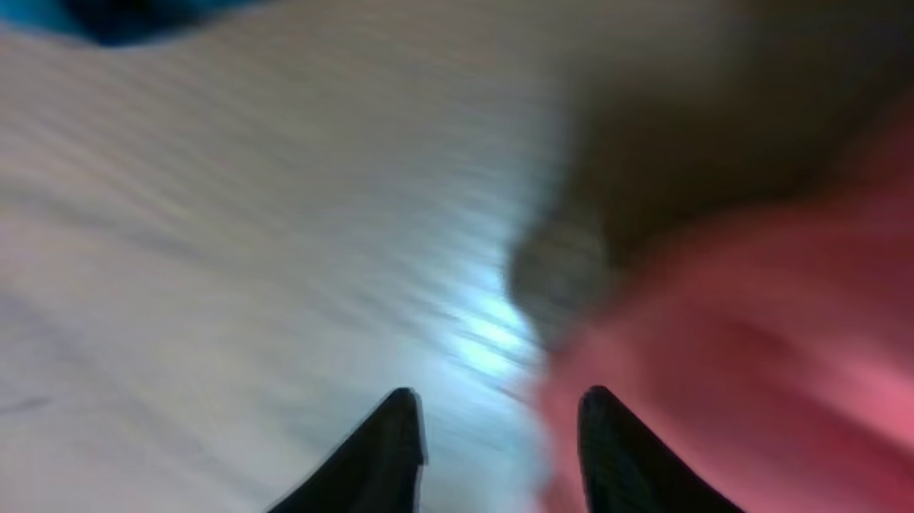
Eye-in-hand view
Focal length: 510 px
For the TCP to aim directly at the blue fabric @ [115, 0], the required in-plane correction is eleven centimetres left and seven centimetres up.
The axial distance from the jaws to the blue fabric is eight centimetres.
